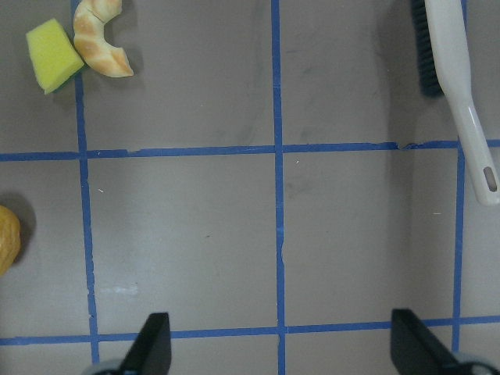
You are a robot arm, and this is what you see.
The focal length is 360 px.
- the white brush handle near x=445, y=17 horizontal offset from tool tip: right by 21 cm
- Cam-frame fingertip up/down to face the white brush handle near x=445, y=17: up
- camera range to the white brush handle near x=445, y=17: 41 cm
